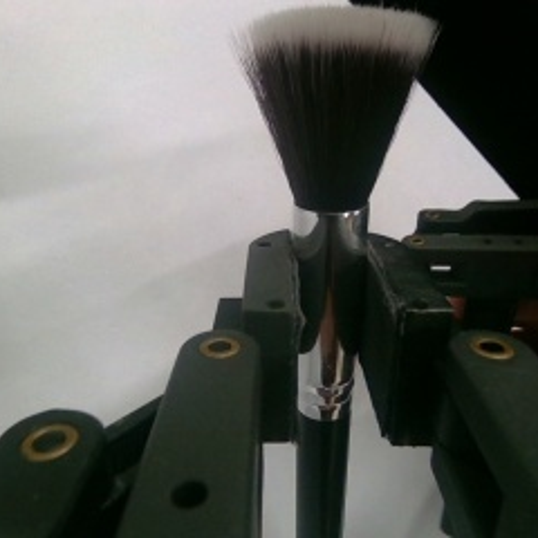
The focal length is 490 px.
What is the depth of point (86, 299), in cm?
16.8
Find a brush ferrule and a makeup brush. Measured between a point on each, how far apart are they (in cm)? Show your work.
Brush ferrule: pixel (330, 234), depth ≈ 8.8 cm
Makeup brush: pixel (332, 59), depth ≈ 7.6 cm
Offset across the image ≈ 2.7 cm
Depth offset = 8.8 − 7.6 = 1.2 cm
Distance = √(offset across the image² + depth offset²) = √(2.7² + 1.2²) = 3.0 cm
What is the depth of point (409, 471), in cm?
21.1
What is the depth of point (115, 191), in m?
0.199
